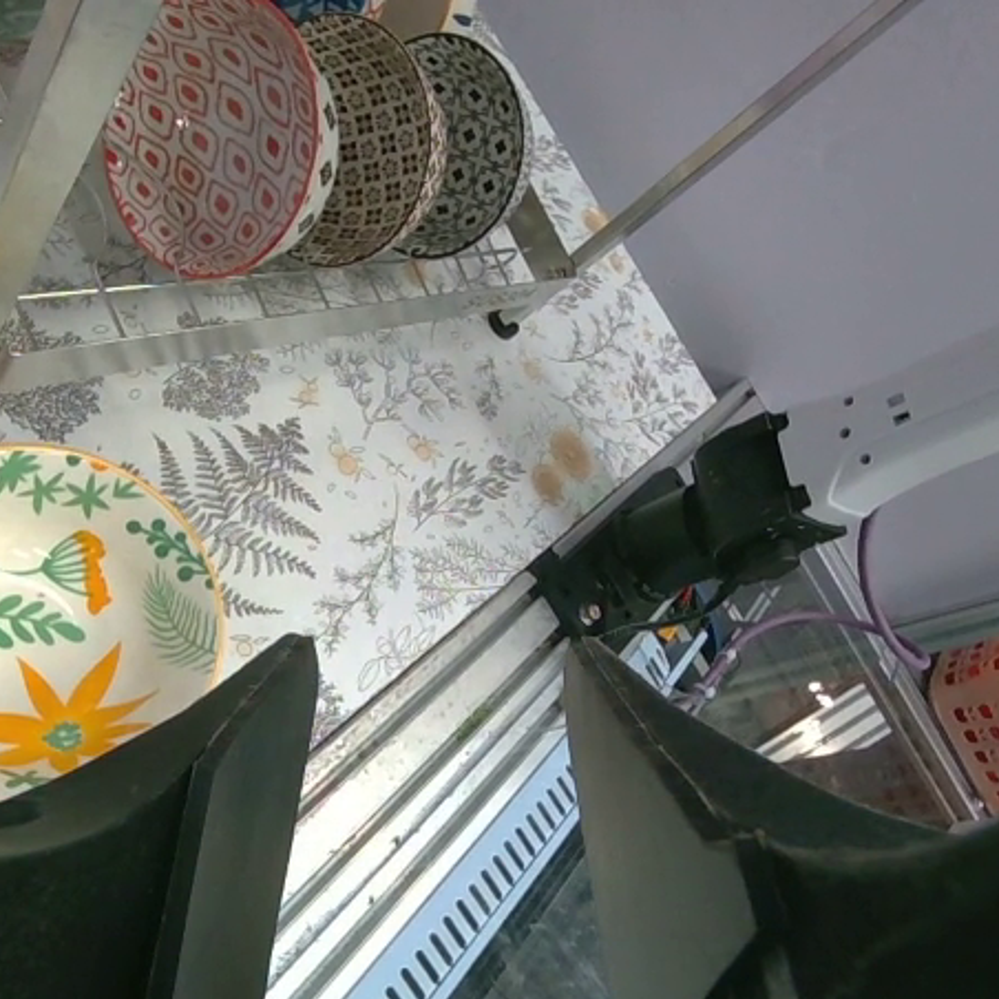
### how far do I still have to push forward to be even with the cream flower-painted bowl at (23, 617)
0.101m

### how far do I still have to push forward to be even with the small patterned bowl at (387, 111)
0.329m

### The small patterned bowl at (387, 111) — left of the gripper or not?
yes

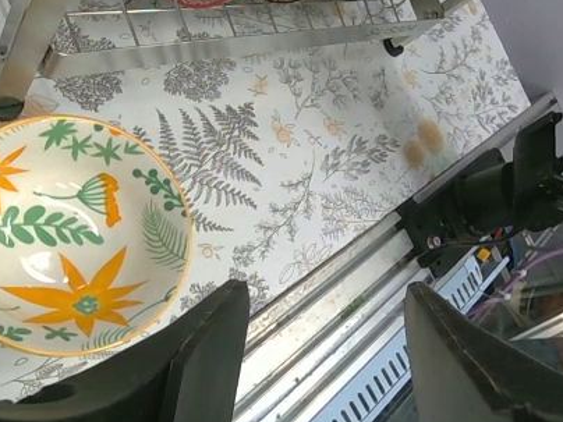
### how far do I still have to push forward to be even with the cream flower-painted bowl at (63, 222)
0.118m

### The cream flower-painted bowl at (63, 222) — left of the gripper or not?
yes

